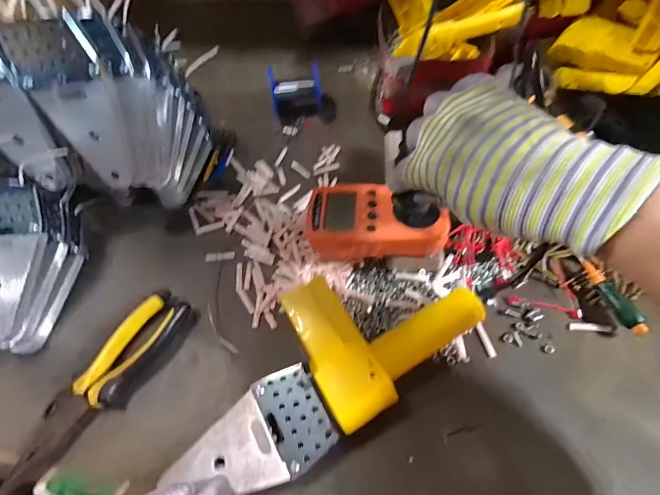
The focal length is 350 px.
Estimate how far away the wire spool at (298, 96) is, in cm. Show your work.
Opposite edges: (271, 67), (282, 125)
Physical span ≈ 8.1 cm
Apparent span = √((282 − 271)² + (125 − 67)²) = 59 px
Depth = focal length × physical span / apparent span = 350 × 8.1 / 59 = 48.1 cm
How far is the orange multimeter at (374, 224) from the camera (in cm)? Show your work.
Opposite edges: (305, 225), (450, 220)
Physical span ≈ 13.7 cm
Apparent span = √((450 − 305)² + (225 − 220)²) = 145 px
Depth = focal length × physical span / apparent span = 350 × 13.7 / 145 = 33.1 cm
